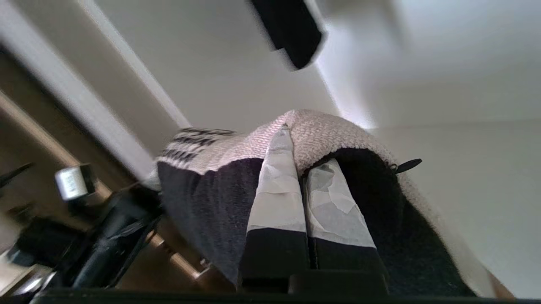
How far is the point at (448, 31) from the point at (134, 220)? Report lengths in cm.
68.3 cm.

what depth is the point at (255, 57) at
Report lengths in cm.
70.8 cm.

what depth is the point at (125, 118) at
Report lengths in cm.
54.1 cm.

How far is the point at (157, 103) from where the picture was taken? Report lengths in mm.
576 mm.

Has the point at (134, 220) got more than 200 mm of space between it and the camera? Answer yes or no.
Yes.

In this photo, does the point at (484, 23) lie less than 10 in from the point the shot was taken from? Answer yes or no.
No.

